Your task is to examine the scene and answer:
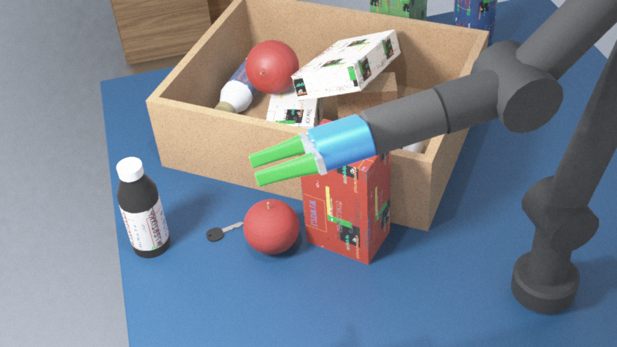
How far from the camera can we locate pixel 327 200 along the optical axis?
0.961 metres

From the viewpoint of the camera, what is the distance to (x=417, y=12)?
1294mm

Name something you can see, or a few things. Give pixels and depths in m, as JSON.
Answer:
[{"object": "bottle", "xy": [142, 210], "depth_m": 0.975}, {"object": "box", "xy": [349, 207], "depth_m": 0.949}, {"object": "key", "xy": [220, 233], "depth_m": 1.054}]

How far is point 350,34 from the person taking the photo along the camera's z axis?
1.239 metres

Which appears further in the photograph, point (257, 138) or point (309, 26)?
point (309, 26)

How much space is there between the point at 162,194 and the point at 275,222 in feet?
0.712

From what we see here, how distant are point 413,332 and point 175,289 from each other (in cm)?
29.7

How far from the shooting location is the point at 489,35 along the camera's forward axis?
1260mm

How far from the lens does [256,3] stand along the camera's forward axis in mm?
1269

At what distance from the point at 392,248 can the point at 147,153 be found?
1.333ft

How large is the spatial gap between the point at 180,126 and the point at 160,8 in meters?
1.531

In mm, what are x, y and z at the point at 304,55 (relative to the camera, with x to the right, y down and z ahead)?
(-6, -193, 1302)

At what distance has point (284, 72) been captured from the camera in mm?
1103

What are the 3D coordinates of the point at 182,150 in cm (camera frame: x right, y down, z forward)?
(-17.8, -3.3, 112.3)

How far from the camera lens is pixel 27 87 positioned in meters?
2.571

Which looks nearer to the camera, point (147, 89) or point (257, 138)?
point (257, 138)

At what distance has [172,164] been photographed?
3.783 feet

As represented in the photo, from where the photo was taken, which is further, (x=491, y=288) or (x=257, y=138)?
(x=257, y=138)
